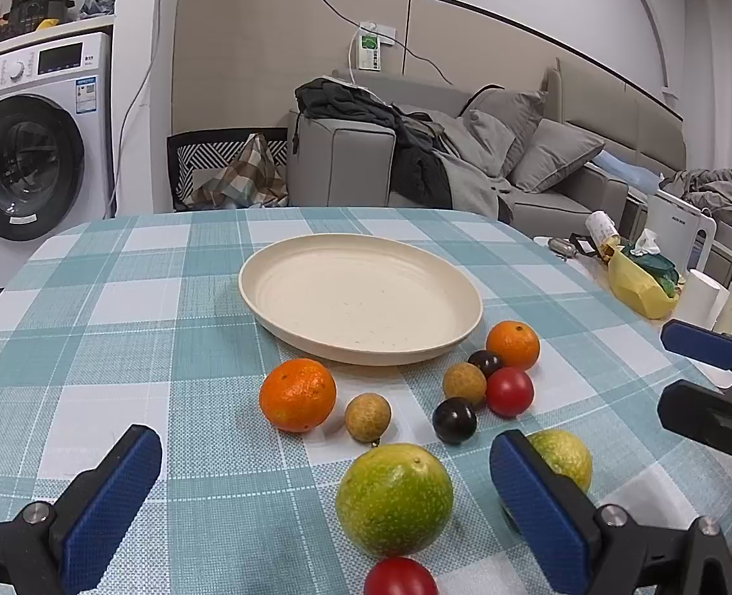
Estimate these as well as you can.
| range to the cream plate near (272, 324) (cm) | 29 |
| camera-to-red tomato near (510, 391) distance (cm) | 26 |
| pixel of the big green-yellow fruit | (395, 498) |
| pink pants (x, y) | no pink pants in view |
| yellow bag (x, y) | (640, 292) |
